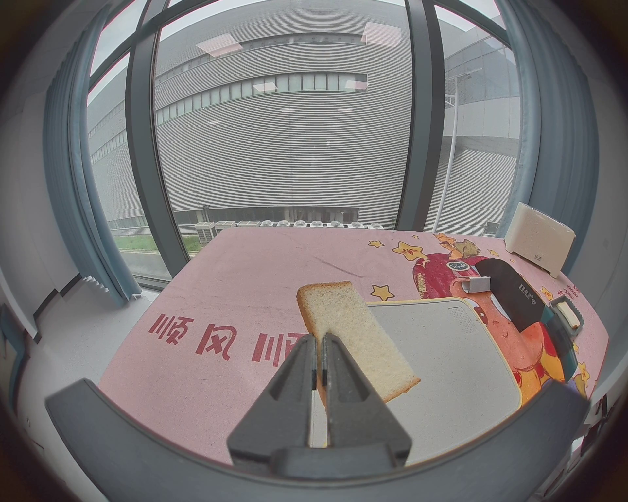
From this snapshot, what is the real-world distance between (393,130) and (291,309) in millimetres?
822

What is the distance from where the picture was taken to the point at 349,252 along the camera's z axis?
35.3cm

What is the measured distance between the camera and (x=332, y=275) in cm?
30.1

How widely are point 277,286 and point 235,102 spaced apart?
0.862 metres

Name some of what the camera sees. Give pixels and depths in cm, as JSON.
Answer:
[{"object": "bread", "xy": [352, 339], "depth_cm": 8.2}]

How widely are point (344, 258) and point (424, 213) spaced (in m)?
0.639

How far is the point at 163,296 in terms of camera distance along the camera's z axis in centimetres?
23.7

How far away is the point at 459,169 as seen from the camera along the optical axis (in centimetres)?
64.7

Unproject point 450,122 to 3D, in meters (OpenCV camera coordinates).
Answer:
(0.618, -0.581, 0.545)

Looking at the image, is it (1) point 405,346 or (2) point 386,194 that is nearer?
(1) point 405,346

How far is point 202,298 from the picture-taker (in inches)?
9.58

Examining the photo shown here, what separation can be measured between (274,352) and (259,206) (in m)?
0.802

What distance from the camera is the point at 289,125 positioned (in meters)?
0.660

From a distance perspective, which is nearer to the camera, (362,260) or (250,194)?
(362,260)

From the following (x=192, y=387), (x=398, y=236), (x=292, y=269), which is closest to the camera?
(x=192, y=387)

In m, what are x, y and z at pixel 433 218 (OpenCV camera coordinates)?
(0.615, -0.159, 0.784)

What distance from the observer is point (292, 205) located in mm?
845

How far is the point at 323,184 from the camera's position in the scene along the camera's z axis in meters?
0.782
